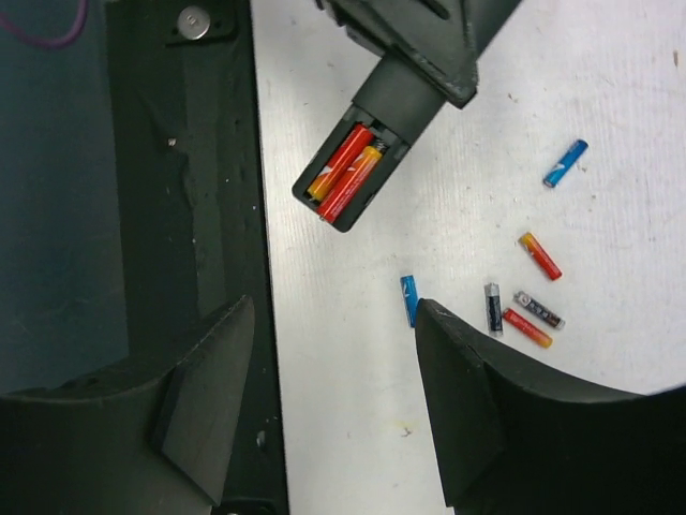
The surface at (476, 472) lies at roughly 3 inches from the camera.
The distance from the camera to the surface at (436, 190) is 14 inches.
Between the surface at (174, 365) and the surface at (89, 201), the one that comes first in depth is the surface at (174, 365).
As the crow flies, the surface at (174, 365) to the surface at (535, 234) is 13 inches.
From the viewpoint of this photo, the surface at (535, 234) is 14 inches away.
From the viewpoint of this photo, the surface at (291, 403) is 14 inches away.
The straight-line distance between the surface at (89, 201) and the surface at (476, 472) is 16 inches.
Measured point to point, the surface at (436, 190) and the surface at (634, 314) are 7 inches apart.
